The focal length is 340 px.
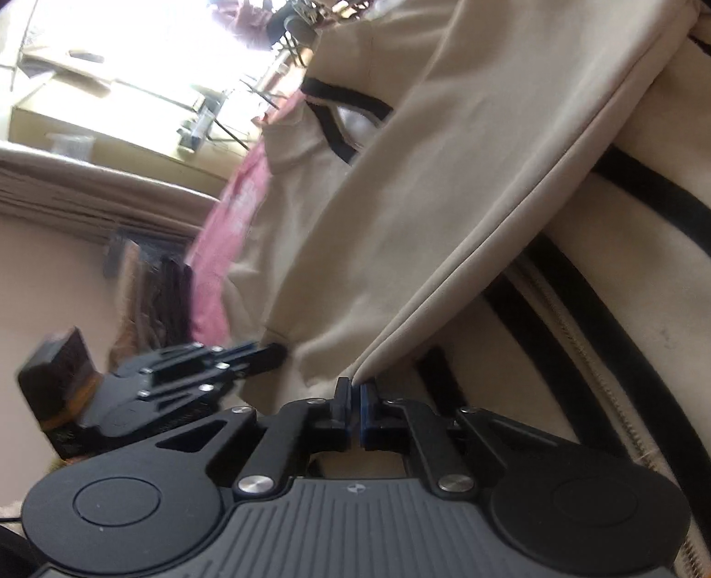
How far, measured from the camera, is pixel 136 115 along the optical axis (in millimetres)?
1606

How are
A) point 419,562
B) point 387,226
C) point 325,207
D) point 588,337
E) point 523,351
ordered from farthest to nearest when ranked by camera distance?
point 325,207, point 387,226, point 523,351, point 588,337, point 419,562

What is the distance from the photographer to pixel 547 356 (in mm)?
115

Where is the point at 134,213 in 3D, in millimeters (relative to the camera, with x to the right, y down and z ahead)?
(-1043, -369, 1356)

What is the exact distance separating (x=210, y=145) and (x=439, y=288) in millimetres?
2177

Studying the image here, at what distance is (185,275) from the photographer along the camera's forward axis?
0.580 metres

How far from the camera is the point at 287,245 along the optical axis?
29.6 cm

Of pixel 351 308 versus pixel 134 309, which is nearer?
pixel 351 308

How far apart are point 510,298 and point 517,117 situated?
91mm

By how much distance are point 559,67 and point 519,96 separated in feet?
0.098

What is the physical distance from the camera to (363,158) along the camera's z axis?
22.3cm

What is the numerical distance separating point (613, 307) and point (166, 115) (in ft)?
7.996

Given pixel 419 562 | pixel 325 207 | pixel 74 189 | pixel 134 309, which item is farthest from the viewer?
pixel 74 189

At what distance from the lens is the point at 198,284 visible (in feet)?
1.757

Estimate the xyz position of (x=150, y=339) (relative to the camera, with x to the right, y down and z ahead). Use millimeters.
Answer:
(-341, 81, 496)

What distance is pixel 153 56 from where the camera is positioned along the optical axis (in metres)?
1.854

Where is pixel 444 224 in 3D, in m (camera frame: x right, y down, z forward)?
(0.045, -0.033, 0.171)

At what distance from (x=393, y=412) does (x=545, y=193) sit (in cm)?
8.1

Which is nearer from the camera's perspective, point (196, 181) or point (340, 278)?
point (340, 278)

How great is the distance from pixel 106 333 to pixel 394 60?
5.305ft

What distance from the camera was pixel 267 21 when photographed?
183.2cm

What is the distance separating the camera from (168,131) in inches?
67.81

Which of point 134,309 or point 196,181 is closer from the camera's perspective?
point 134,309
